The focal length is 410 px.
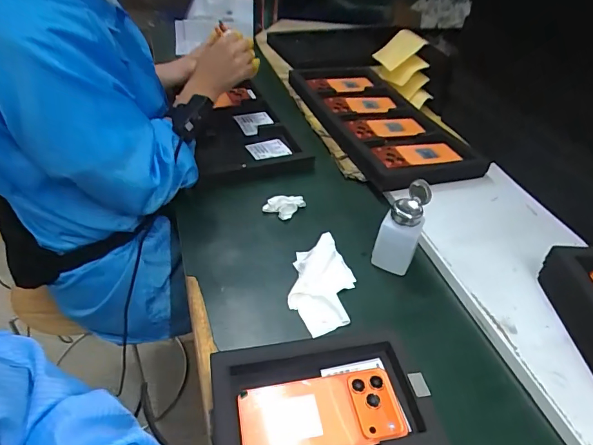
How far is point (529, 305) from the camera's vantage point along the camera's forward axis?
1.777 ft

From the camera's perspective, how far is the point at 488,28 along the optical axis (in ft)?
2.585

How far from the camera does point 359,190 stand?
0.730 m

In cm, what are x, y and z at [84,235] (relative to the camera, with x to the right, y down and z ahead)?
(-32.6, 1.9, 63.5)

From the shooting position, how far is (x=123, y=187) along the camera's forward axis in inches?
21.68

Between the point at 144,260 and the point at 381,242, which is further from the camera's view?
the point at 144,260

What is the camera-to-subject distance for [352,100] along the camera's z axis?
2.988 feet

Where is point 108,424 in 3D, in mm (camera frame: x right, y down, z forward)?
(-145, 156, 319)

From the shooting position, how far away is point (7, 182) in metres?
0.558

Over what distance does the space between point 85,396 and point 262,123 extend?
62.8cm

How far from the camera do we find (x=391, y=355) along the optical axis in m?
0.465

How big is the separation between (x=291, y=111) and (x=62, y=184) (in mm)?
494

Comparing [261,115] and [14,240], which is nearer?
[14,240]

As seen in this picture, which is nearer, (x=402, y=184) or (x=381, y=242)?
(x=381, y=242)

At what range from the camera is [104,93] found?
0.487 meters

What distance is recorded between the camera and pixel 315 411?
0.417 metres

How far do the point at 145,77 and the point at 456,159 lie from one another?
0.534 meters

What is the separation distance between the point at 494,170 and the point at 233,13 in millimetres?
778

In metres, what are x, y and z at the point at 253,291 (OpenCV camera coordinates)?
(-0.057, 0.092, 0.552)

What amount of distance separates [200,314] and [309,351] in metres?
0.148

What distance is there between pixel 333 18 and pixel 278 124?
0.662m

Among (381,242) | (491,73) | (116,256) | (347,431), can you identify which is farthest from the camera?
(491,73)

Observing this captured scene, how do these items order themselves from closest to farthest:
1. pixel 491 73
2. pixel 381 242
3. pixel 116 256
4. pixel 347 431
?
1. pixel 347 431
2. pixel 381 242
3. pixel 116 256
4. pixel 491 73
